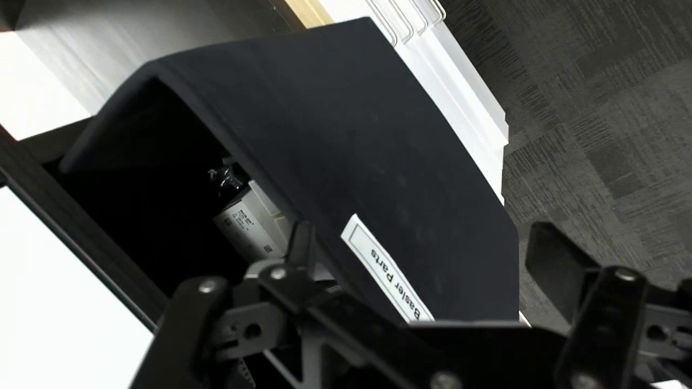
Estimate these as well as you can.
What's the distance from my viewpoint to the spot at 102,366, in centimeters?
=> 20.6 centimeters
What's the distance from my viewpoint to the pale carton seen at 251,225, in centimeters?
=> 47.4 centimeters
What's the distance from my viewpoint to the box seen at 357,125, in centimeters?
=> 28.0 centimeters
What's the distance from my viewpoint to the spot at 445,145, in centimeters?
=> 41.1 centimeters
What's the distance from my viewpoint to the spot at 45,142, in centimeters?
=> 22.2 centimeters
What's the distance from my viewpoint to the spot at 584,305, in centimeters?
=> 9.5 centimeters
